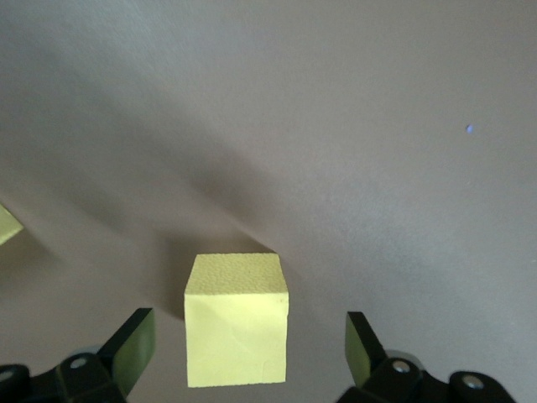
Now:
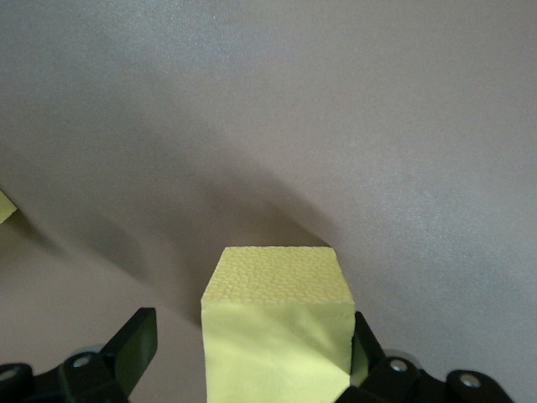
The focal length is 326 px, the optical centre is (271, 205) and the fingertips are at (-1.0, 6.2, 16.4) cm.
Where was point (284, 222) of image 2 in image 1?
[239, 232]
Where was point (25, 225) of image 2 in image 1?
[28, 240]
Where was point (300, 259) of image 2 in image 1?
[253, 262]
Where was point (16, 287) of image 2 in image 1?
[15, 294]
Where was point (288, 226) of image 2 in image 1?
[242, 235]
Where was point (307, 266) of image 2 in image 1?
[258, 268]
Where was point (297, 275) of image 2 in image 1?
[251, 275]
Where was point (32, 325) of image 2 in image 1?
[28, 328]
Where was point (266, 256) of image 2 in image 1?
[228, 261]
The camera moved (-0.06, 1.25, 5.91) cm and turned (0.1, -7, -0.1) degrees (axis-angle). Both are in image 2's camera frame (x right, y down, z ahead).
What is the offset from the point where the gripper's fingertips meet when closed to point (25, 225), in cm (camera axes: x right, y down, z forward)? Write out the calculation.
In image 1: (28, 240)
Lens distortion: small
With the camera's turn undone = (28, 240) rotated by (-0.1, 7, 0.1) degrees = (85, 238)
Parallax in x = 85 - 25 = 60 px
Pixels from centre = 85 - 271 = -186 px
Depth = (focal length · move right - pixels from centre · move ahead) / parallax = (326 · (-0.06) - (-186) · 5.91) / 60 = (-19.56 - (-1099.26)) / 60 = 1079.7 / 60 = 18.0 cm
Right of the camera = (x - centre x) · depth / focal length = (25 - 271) · 18.0 / 326 = -13.6 cm
Down from the camera = (y - centre y) · depth / focal length = (225 - 205) · 18.0 / 326 = 1.1 cm
From the fingertips = (right, down, depth) - fingertips = (-13.6, 1.1, 18.0) - (-1.0, 6.2, 16.4) = (-12.6, -5.1, 1.6) cm
Between the fingers? no
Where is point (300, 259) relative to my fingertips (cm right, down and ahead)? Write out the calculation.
In image 1: (253, 262)
Lens distortion: small
With the camera's turn undone = (253, 262) rotated by (-0.1, 7, 0.1) degrees = (293, 263)
Parallax in x = 293 - 300 = -7 px, too small to triangulate
Depth by eye ≈ 16.2 cm
Right of the camera = (x - centre x) · depth / focal length = (300 - 271) · 16.2 / 326 = 1.4 cm
Down from the camera = (y - centre y) · depth / focal length = (259 - 205) · 16.2 / 326 = 2.7 cm
From the fingertips = (right, down, depth) - fingertips = (1.4, 2.7, 16.2) - (-1.0, 6.2, 16.4) = (2.4, -3.5, -0.2) cm
Between the fingers? no
